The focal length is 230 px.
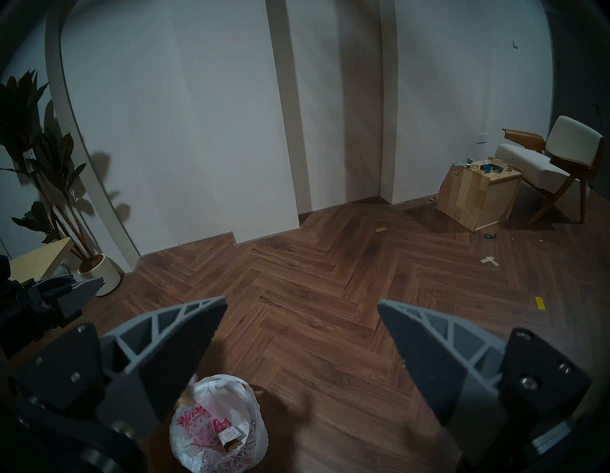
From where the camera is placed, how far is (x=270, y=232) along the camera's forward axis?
5.669 ft

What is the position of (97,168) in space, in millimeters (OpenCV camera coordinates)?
(-1367, -456, 1336)

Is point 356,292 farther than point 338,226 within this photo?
No

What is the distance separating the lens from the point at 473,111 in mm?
1634

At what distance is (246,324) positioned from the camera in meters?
1.108

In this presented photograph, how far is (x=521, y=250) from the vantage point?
4.049 ft

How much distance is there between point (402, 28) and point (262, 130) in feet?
3.618

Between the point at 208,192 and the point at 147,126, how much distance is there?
1.888 ft

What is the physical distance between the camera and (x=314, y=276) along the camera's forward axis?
1.312 meters

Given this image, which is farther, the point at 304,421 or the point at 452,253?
the point at 452,253

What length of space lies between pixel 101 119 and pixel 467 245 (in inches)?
95.02

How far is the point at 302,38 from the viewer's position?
4.225 ft

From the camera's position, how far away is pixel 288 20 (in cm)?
121.4

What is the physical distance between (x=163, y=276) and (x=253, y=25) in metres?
1.593

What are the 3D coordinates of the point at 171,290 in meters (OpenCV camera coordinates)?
(-0.805, 0.331, 1.369)

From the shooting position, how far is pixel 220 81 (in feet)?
3.792

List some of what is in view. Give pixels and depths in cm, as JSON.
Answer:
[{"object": "small torn box", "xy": [229, 438], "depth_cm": 63.9}]

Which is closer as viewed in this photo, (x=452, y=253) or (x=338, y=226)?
(x=452, y=253)
